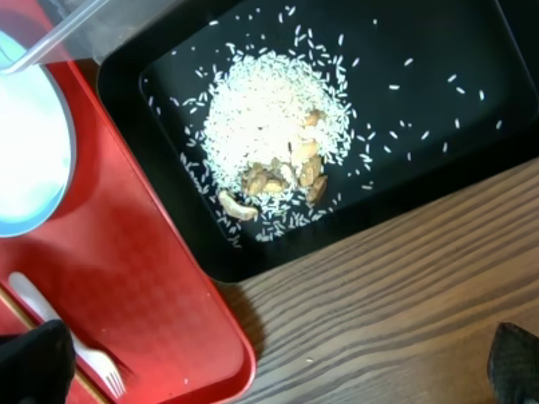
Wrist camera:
What lateral and vertical jog brings the TCP onto the line toward the white fork located at (99,360)? [millimetres]

left: 179 mm and down: 261 mm

how much further forward from the fingertips to the white fork located at (99,360)
[millimetres]

239 mm

